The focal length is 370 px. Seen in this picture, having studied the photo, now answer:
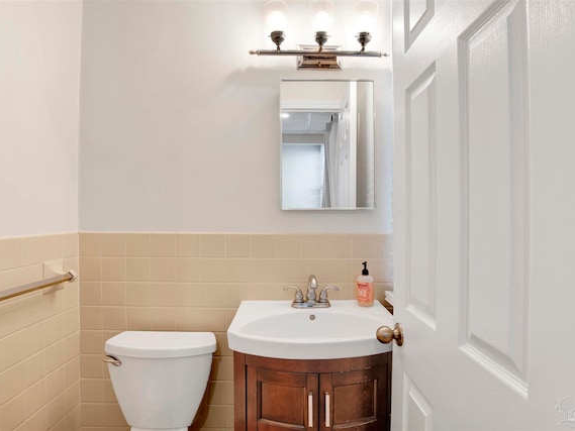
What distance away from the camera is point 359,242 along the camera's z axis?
1703mm

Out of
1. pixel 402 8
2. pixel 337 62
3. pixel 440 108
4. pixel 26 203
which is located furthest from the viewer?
pixel 337 62

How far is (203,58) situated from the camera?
1.71 meters

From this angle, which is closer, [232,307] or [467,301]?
[467,301]

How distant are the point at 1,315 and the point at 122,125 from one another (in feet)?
2.97

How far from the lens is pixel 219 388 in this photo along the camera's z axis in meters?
1.69

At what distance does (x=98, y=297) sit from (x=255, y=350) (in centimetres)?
90

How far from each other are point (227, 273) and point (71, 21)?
1320mm

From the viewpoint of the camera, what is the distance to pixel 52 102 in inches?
60.3

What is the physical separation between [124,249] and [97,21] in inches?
41.9

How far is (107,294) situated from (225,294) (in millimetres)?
547

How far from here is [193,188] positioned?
1.70 metres

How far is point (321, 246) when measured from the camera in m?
1.70

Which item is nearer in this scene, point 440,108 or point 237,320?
point 440,108

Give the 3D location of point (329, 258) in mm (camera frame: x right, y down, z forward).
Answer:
(197, 201, 1701)

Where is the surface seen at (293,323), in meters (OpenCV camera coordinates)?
(0.03, 0.45, 1.55)

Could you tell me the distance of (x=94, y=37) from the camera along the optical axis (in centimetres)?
171

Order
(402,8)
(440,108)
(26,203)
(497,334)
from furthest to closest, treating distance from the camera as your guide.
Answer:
(26,203), (402,8), (440,108), (497,334)

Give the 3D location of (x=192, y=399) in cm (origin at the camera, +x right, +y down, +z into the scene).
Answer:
(-38, 73, 147)

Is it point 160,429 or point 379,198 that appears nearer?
point 160,429

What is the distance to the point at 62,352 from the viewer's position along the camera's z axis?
5.22 ft

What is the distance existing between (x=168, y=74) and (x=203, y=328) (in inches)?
46.8

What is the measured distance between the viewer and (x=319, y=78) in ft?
5.62
